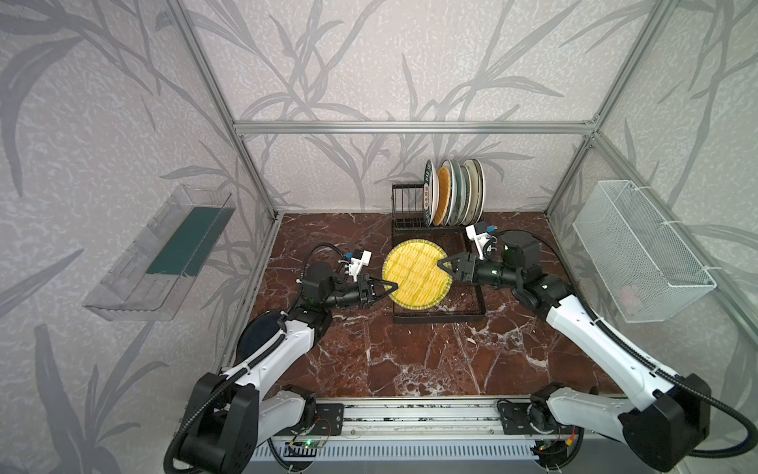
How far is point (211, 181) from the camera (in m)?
0.898
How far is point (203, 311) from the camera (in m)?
0.863
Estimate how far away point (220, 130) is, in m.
0.936
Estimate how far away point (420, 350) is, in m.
0.881
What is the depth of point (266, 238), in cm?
122.8
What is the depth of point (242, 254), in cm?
107.4
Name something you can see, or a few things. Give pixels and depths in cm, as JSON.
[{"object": "sunburst plate near basket", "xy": [470, 162], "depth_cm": 84.8}, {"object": "sunburst plate teal rim", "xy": [478, 166], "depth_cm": 81.2}, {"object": "cream plate with plum blossoms", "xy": [478, 182], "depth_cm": 79.2}]
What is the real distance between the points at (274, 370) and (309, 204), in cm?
87.2
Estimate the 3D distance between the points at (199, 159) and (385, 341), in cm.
76.8
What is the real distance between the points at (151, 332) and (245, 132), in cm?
64.3
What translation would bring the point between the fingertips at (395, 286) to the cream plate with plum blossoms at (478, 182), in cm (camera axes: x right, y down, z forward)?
22.5, -27.6, 4.9
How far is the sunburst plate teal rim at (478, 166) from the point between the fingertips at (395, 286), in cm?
40.3
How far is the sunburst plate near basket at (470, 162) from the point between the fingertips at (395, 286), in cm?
41.9
